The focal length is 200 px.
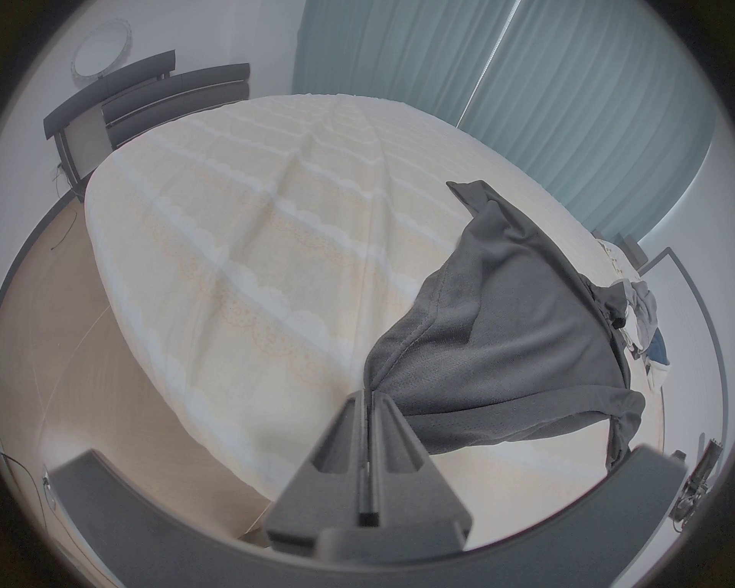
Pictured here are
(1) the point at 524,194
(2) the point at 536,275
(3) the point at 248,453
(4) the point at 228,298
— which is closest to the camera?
(3) the point at 248,453

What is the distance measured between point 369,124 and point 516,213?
0.346 metres

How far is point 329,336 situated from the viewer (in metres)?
0.114

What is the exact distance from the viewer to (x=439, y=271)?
16.4cm

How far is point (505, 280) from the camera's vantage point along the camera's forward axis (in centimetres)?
17.9

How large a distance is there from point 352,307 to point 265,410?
78 mm

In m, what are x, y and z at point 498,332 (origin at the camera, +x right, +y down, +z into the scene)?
(0.106, 0.031, 0.140)

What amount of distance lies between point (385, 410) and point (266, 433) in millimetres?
64

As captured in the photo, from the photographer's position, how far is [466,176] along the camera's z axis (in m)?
0.334

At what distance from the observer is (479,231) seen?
0.198 metres

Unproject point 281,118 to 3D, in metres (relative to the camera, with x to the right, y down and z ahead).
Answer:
(-0.160, -0.327, 0.275)

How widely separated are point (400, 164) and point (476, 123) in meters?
1.417

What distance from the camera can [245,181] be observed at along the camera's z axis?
0.162m

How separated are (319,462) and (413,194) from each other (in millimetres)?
259

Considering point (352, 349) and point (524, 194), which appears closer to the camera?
point (352, 349)

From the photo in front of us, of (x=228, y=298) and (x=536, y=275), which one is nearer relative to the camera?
(x=228, y=298)

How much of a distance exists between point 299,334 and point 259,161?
0.683ft

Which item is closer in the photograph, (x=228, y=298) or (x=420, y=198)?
(x=228, y=298)

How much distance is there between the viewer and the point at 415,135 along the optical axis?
41.4 centimetres

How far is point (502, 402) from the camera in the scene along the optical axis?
0.112 meters

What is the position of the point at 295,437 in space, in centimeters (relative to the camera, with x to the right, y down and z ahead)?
(-3.6, 7.2, 8.3)

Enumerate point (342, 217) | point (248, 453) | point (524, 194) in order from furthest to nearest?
point (524, 194)
point (342, 217)
point (248, 453)

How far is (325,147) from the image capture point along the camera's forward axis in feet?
0.770
